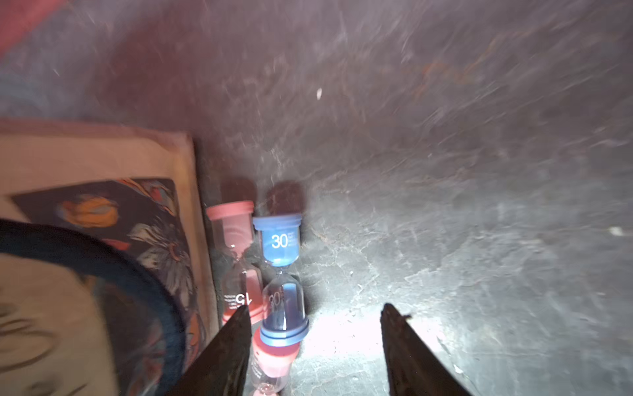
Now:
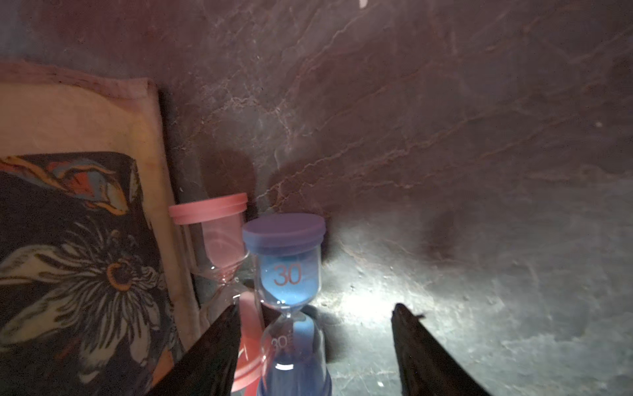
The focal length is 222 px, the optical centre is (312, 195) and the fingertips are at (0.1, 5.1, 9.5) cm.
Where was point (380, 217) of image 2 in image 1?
[334, 211]
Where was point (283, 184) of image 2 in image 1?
[276, 195]
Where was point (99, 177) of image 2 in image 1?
[163, 192]
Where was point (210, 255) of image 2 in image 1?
[228, 241]
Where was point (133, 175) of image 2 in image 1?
[176, 194]
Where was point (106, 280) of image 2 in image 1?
[170, 252]
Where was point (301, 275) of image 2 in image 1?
[288, 241]
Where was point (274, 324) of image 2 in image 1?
[270, 283]
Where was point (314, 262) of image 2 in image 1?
[295, 237]
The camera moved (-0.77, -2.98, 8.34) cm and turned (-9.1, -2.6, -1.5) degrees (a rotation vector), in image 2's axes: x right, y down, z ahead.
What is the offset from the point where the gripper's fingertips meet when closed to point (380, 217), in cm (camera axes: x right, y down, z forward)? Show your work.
Match in image 1: (334, 211)
Lens distortion: small
Corrected for the turn = (334, 211) rotated by (9.1, 2.6, 1.5) degrees = (344, 176)
Parallax in y = 176 − 217 = -41 px
Pixels from centre = 176 − 195 = -19 px
Depth = (focal length × move down − pixels from centre × move ahead) ÷ parallax = (222 × (-2.98) − (-19) × 8.34) ÷ (-41) = (-661.56 − (-158.46)) ÷ (-41) = -503.1 ÷ (-41) = 12.3 cm
Right of the camera = (x − centre x) × depth ÷ focal length = (380 − 312) × 12.3 ÷ 222 = 3.8 cm
Down from the camera = (y − centre y) × depth ÷ focal length = (217 − 195) × 12.3 ÷ 222 = 1.2 cm
From the fingertips = (right, down, depth) − fingertips = (3.8, 1.2, 12.3) − (0.1, 5.1, 9.5) = (3.7, -3.9, 2.8) cm
Between the fingers? no
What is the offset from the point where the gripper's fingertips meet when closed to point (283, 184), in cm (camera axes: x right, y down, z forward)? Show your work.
Match in image 1: (276, 195)
Lens distortion: small
Corrected for the turn = (276, 195) rotated by (9.1, 2.6, 1.5) degrees = (286, 159)
Parallax in y = 159 − 184 = -25 px
Pixels from centre = 159 − 195 = -36 px
Depth = (focal length × move down − pixels from centre × move ahead) ÷ parallax = (222 × (-2.98) − (-36) × 8.34) ÷ (-25) = (-661.56 − (-300.24)) ÷ (-25) = -361.32 ÷ (-25) = 14.5 cm
Right of the camera = (x − centre x) × depth ÷ focal length = (283 − 312) × 14.5 ÷ 222 = -1.9 cm
Down from the camera = (y − centre y) × depth ÷ focal length = (184 − 195) × 14.5 ÷ 222 = -0.7 cm
From the fingertips = (right, down, depth) − fingertips = (-1.9, -0.7, 14.5) − (0.1, 5.1, 9.5) = (-2.0, -5.8, 5.0) cm
Between the fingers? no
